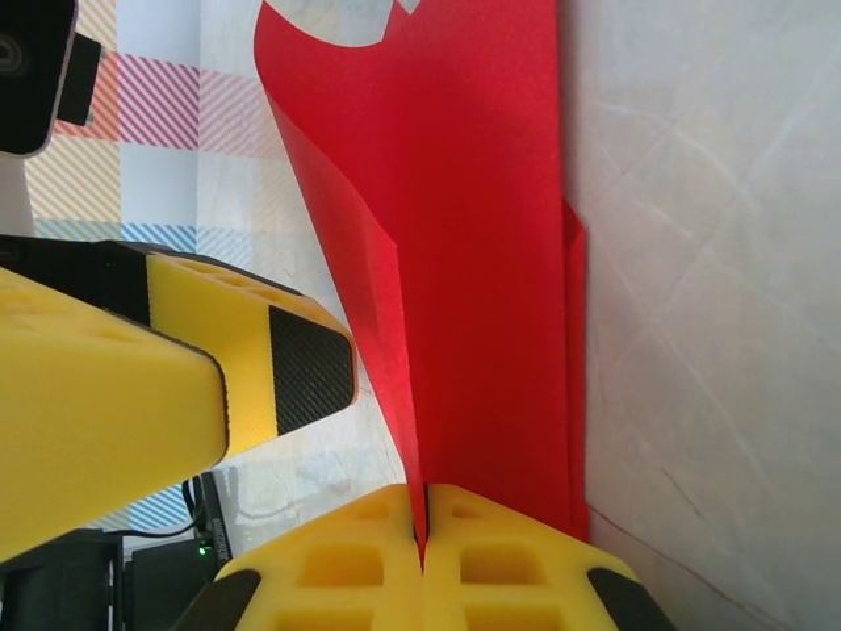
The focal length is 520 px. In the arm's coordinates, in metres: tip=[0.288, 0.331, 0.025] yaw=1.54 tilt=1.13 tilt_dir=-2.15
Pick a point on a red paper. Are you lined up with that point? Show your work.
Red paper: at (422, 134)
Where the gripper would land if lowered vertically: (492, 498)
Offset right in the picture ≈ -0.007 m
Offset up in the picture ≈ 0.072 m
Picture right, in the arm's axes = (cos(yaw), sin(yaw)) = (cos(1.54), sin(1.54)) = (0.031, 1.000)
Picture up, in the arm's axes = (-sin(yaw), cos(yaw)) = (-1.000, 0.031)
Move = offset right × picture right + offset up × picture up = -0.007 × (0.031, 1.000) + 0.072 × (-1.000, 0.031) = (-0.072, -0.005) m
Target = tip + move = (0.288, 0.331) + (-0.072, -0.005) = (0.216, 0.326) m
Distance to move = √((-0.072)² + (-0.005)²) = 0.072 m
Lined up (within 0.02 m)? 0.072 ≥ 0.02, so no
